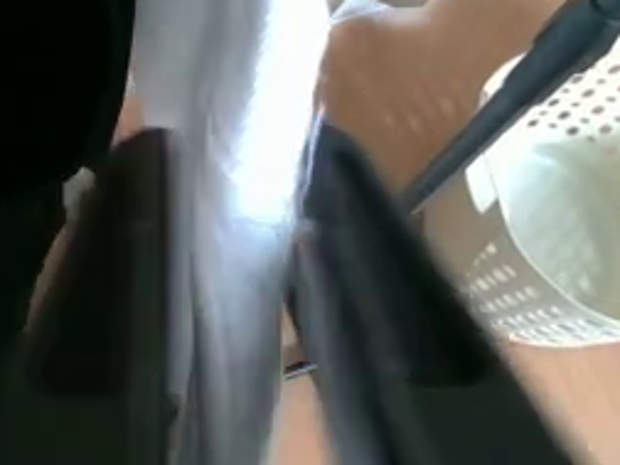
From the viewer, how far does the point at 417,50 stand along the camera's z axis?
1.230m

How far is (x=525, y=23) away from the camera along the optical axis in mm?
1287

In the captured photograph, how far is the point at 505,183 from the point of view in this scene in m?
1.142

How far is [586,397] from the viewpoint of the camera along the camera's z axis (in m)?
1.188

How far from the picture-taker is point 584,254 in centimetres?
116.2

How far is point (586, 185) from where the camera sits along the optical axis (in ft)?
3.885

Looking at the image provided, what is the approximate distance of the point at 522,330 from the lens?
1112mm

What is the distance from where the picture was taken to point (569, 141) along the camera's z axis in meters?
1.160

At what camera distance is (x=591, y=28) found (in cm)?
40.5
